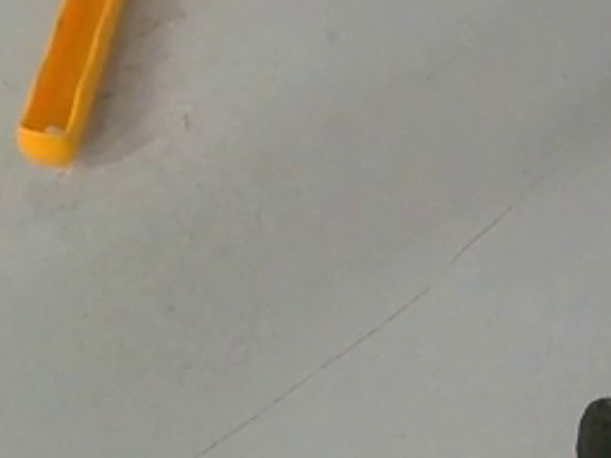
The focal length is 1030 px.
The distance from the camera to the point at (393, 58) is 45.7 centimetres.
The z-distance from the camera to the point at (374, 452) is 38.0 centimetres.
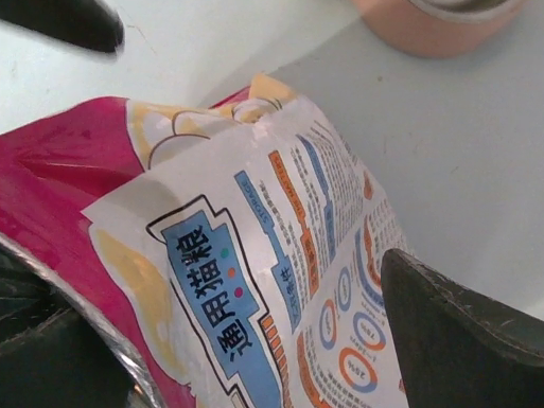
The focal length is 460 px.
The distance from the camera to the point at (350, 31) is 38.9 centimetres.
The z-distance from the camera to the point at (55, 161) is 12.6 centimetres.
